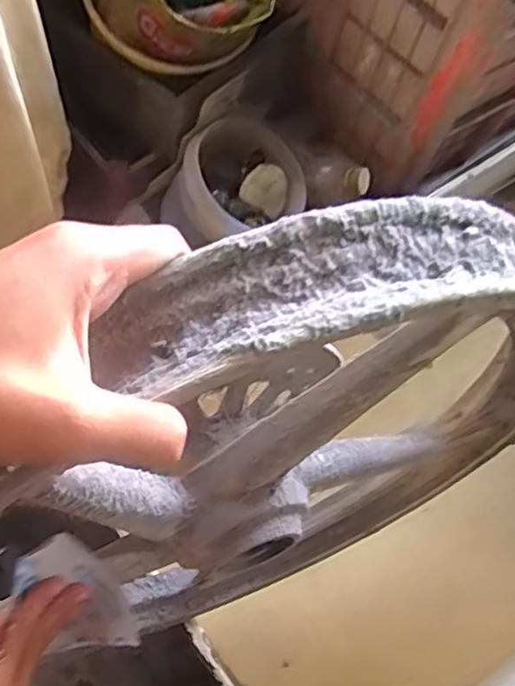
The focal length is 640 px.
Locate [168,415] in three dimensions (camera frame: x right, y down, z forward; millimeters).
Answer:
(-30, 25, 210)

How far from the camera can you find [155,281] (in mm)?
240

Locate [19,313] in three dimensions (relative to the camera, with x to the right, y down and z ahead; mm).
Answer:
(-76, -9, 199)

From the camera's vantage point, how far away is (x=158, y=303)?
0.793 ft

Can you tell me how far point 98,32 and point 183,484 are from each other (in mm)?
595

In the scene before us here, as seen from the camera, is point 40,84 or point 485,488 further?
point 485,488

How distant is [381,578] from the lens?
2.418ft

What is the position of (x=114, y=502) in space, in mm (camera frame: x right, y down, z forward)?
(-73, 81, 308)

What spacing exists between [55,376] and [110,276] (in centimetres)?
4.2

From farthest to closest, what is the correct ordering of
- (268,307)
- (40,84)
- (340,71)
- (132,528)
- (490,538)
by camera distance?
(340,71) → (490,538) → (40,84) → (132,528) → (268,307)

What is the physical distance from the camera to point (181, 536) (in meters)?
0.379

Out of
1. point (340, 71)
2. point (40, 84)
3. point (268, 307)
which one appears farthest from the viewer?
point (340, 71)

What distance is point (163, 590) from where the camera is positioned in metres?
0.569

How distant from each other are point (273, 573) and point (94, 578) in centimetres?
24.5

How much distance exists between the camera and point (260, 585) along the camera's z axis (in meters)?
0.603

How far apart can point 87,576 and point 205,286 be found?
0.842ft

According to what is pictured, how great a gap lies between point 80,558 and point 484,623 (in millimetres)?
515

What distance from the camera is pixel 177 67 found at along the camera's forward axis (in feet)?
2.530

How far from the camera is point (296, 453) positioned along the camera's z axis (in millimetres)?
363

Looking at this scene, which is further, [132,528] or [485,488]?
[485,488]

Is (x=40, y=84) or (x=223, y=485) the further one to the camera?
(x=40, y=84)

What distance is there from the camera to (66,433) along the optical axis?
191 millimetres
